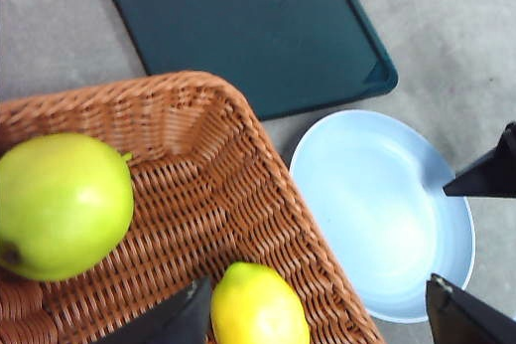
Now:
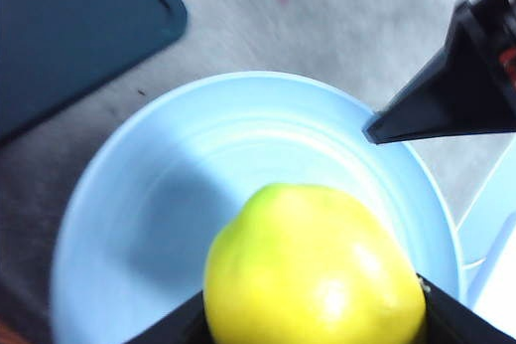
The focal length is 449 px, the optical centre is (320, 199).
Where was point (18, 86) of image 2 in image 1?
[298, 86]
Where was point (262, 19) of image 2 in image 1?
[437, 98]
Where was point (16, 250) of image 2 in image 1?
hidden
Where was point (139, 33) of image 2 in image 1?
[367, 80]
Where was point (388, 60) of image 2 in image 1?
hidden
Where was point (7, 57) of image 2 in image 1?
[295, 67]
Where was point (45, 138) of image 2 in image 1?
[305, 122]
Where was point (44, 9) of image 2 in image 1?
[318, 47]
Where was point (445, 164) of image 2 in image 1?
out of view
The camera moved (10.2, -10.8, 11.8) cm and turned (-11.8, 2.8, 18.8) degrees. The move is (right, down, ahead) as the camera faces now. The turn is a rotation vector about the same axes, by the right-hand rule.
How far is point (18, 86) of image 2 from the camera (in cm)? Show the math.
In image 1: (298, 86)
Lens distortion: small
Without the rotation = (298, 86) rotated by (11.8, -2.8, -18.8) degrees = (220, 0)
Disparity in x = 220 - 18 = 202 px
Pixels from centre = 220 - 320 = -100 px
Depth = (focal length · move right - pixels from centre · move ahead) / disparity = (449 · 10.2 - (-100) · 11.8) / 202 = (4579.8 - (-1180)) / 202 = 5759.8 / 202 = 28.5 cm
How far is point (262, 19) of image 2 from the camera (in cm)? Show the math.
In image 1: (437, 98)
Lens distortion: small
Without the rotation = (437, 98) rotated by (11.8, -2.8, -18.8) degrees = (365, -34)
Disparity in x = 365 - 262 = 103 px
Pixels from centre = 365 - 320 = 45 px
Depth = (focal length · move right - pixels from centre · move ahead) / disparity = (449 · 10.2 - 45 · 11.8) / 103 = (4579.8 - 531) / 103 = 4048.8 / 103 = 39.3 cm
